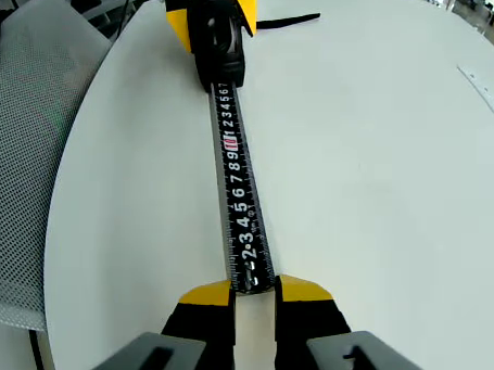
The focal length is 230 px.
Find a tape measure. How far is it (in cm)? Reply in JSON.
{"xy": [251, 271], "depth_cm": 11.8}
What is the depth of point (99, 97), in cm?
22.2
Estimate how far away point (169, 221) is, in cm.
14.6
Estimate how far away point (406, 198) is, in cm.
14.6
